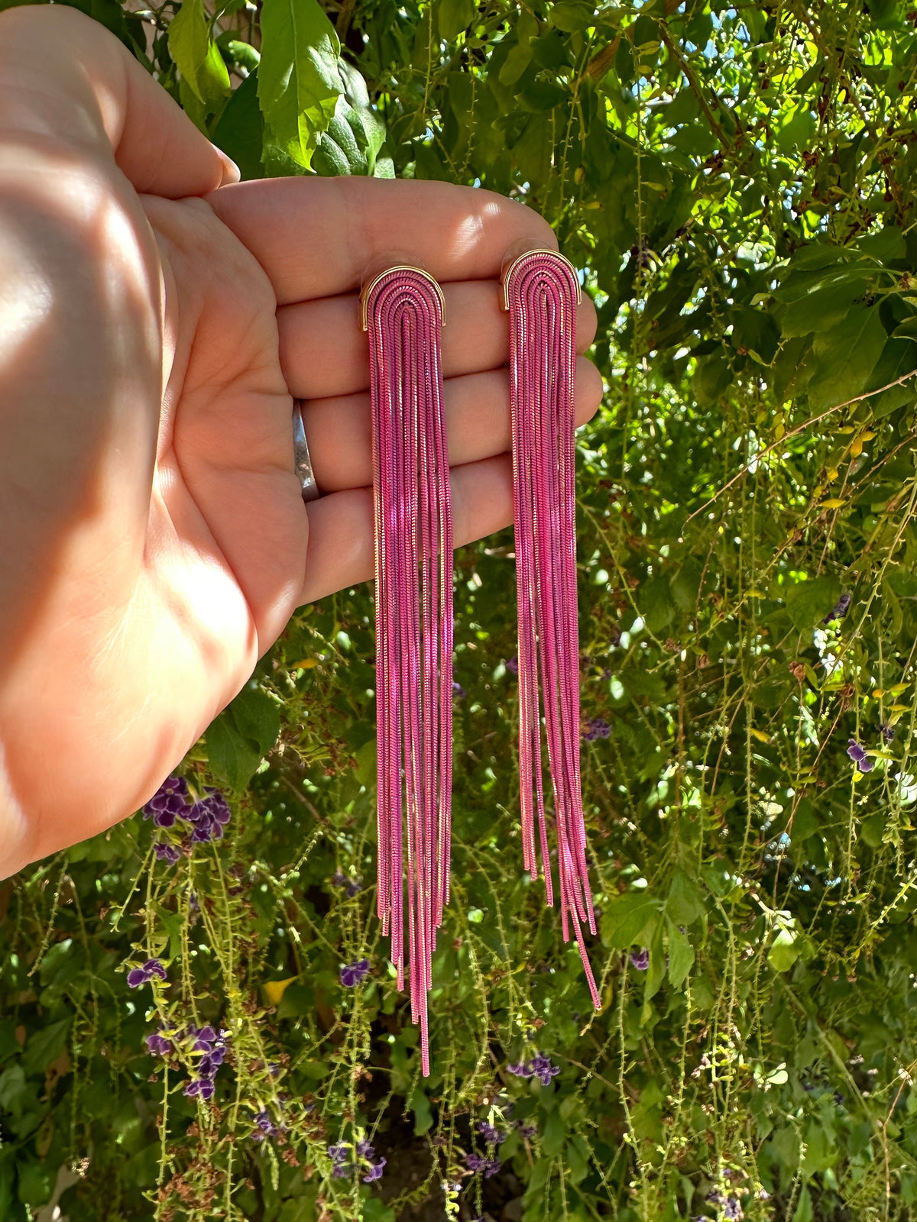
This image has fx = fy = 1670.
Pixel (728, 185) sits 37.3 centimeters from the camera.
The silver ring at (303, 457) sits 33.9 centimeters from the camera.
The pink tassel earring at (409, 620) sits 32.9 centimeters from the camera.
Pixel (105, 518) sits 27.3 centimeters from the camera.
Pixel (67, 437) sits 26.8 centimeters from the camera.
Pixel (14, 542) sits 26.1 centimeters from the camera.
